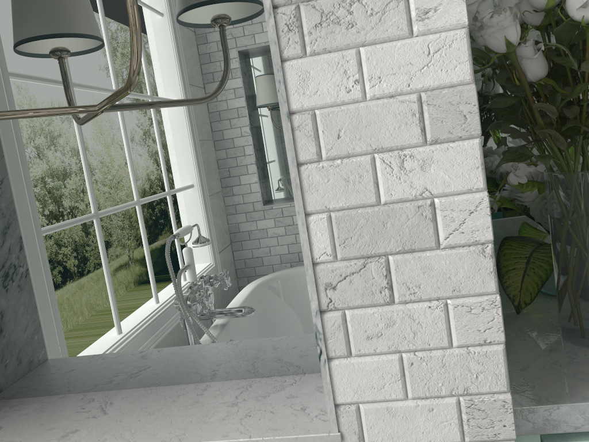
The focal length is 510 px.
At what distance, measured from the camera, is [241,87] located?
845 mm

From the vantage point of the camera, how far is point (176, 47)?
0.85 metres

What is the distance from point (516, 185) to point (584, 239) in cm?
24

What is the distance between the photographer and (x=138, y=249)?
91cm

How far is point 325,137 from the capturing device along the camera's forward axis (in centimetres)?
65

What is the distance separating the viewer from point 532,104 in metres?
0.79

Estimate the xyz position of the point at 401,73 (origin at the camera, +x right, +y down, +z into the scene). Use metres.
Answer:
(0.13, -0.16, 0.63)

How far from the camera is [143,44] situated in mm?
858

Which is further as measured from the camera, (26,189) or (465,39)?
(26,189)

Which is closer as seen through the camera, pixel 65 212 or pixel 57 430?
pixel 57 430

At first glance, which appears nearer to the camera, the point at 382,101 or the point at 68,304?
the point at 382,101

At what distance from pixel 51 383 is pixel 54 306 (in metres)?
0.15

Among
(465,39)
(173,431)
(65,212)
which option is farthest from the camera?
(65,212)

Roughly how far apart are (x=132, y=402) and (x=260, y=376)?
0.75 ft

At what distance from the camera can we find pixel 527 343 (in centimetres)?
93

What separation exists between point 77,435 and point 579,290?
2.81 ft

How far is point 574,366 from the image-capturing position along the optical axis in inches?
32.4

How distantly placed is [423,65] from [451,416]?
0.46 m

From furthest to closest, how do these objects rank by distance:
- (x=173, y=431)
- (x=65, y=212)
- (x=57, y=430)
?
(x=65, y=212) > (x=57, y=430) > (x=173, y=431)

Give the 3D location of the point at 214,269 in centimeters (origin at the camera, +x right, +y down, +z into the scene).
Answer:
(-14, 12, 89)

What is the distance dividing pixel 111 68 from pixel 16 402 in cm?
65

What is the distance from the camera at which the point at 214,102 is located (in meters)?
0.85

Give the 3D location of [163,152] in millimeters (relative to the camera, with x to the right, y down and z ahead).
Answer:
(-225, -80, 878)
